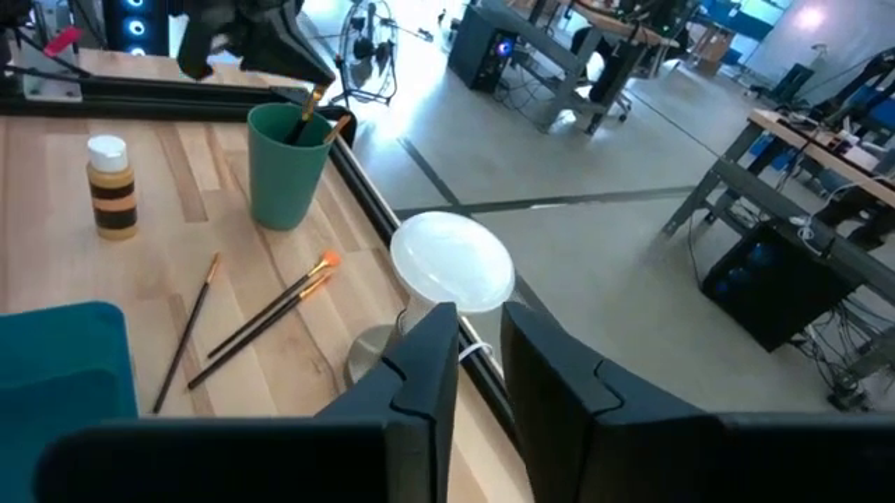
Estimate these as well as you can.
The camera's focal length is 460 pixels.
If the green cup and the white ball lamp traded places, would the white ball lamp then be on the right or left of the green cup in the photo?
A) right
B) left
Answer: B
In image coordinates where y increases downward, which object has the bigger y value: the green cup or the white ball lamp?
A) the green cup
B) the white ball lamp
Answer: B
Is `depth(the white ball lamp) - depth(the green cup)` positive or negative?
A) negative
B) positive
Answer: A
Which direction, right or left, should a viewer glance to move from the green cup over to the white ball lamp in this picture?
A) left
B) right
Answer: B
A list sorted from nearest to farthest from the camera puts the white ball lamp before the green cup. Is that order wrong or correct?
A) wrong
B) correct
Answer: B
